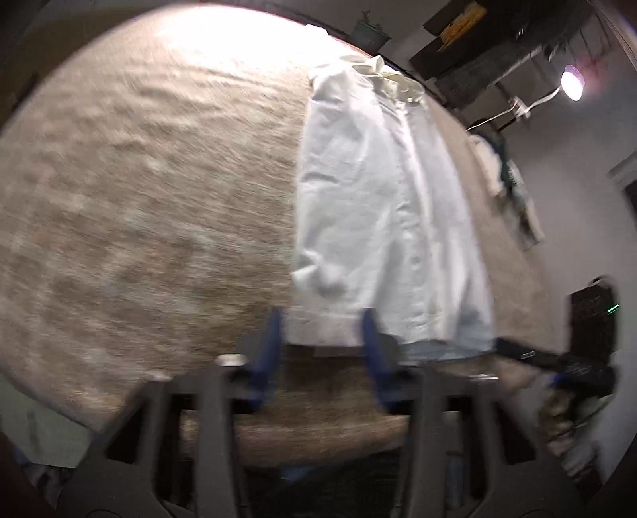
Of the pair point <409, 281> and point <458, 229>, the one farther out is point <458, 229>.
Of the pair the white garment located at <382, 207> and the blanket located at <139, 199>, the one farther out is the white garment.
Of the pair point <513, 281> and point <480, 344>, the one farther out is point <513, 281>.
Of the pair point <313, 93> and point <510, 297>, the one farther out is point <510, 297>.
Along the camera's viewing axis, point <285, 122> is 18.8 cm out.
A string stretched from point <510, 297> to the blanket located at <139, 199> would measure 46.1 cm.
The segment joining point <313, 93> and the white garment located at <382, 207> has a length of 13.5 cm.
